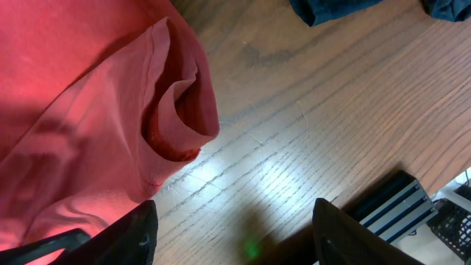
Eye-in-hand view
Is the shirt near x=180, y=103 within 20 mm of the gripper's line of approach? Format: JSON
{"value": false}

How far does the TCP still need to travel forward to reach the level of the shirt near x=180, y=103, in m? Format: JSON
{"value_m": 0.109}

